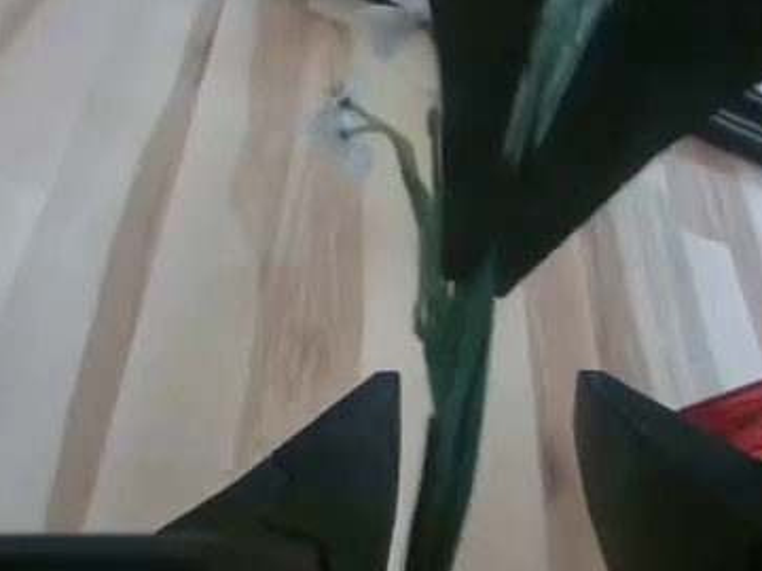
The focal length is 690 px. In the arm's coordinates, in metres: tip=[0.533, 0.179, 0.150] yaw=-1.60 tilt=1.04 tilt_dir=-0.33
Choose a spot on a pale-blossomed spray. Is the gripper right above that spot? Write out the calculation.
Pale-blossomed spray: at (360, 115)
Where the gripper would land: (487, 396)
Offset right in the image ≈ 0.028 m (measured parallel to the ground, though from here the point appears left of the landing spot)
Offset up in the image ≈ 0.236 m
Image right, in the arm's axes = (cos(yaw), sin(yaw)) = (cos(-1.60), sin(-1.60)) = (-0.029, -1.000)
Image up, in the arm's axes = (-sin(yaw), cos(yaw)) = (1.000, -0.029)
Move = offset right · image right + offset up · image up = 0.028 · (-0.029, -1.000) + 0.236 · (1.000, -0.029) = (0.235, -0.035) m
New position = tip + move = (0.533, 0.179) + (0.235, -0.035) = (0.768, 0.144) m
Length of the move = √(0.235² + (-0.035)²) = 0.238 m
Lined up (within 0.02 m)? 0.238 ≥ 0.02, so no
